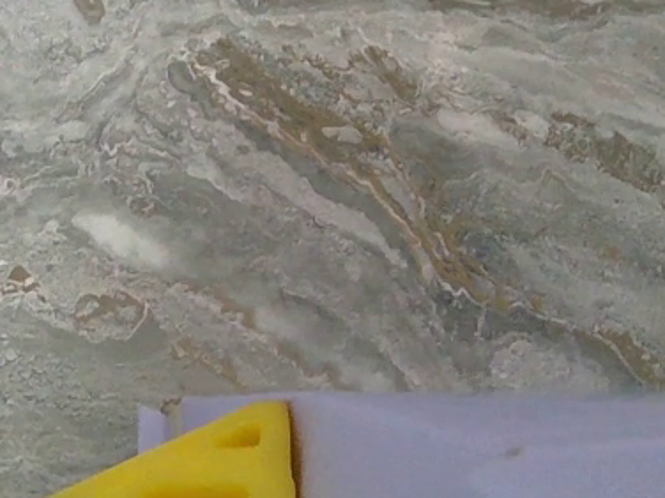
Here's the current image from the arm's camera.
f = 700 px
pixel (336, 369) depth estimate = 23 cm
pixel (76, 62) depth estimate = 25 cm
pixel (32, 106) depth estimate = 23 cm
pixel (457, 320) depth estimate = 26 cm
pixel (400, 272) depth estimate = 26 cm
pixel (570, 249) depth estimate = 29 cm
